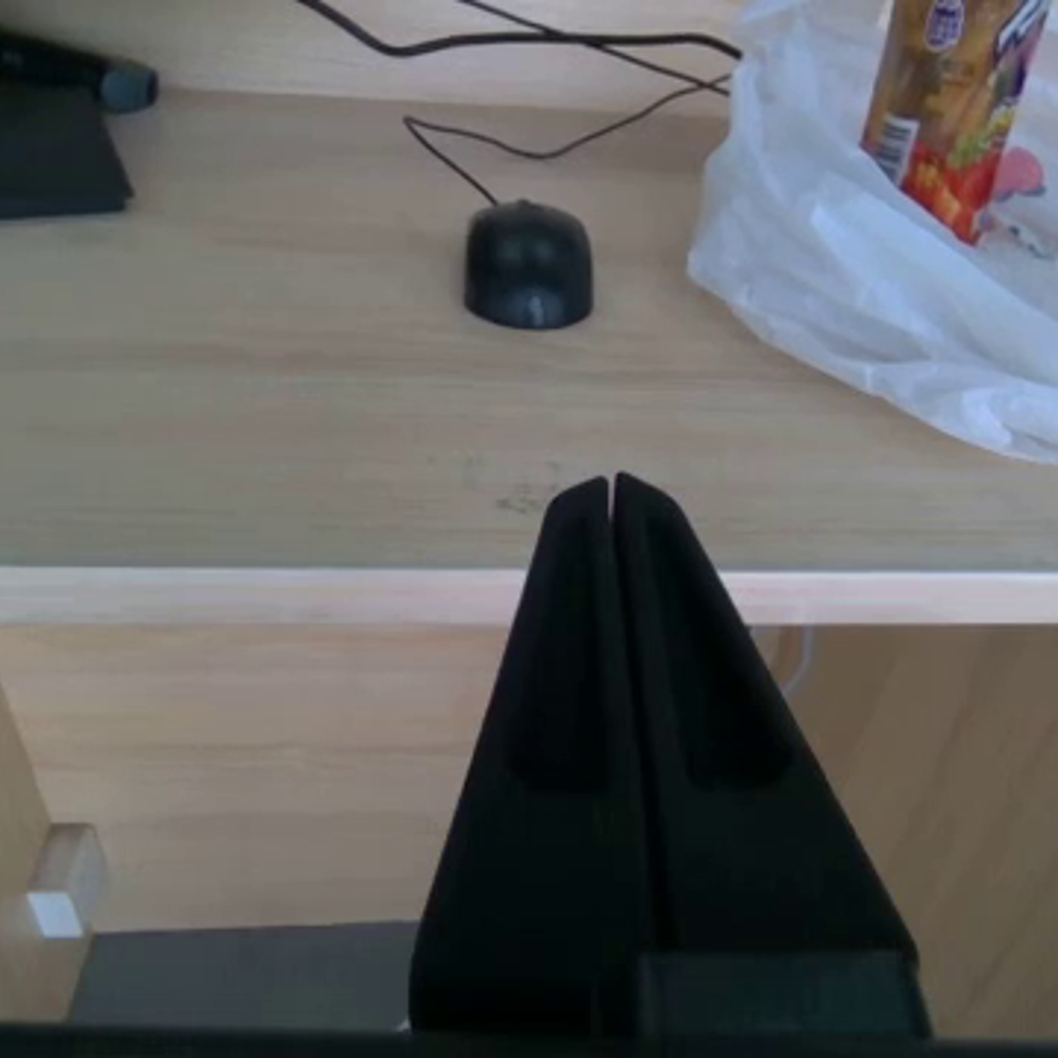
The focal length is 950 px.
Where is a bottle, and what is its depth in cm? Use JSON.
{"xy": [941, 107], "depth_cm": 39.9}
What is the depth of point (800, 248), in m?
0.344
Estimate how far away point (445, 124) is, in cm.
58.5
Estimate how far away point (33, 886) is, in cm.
95.8
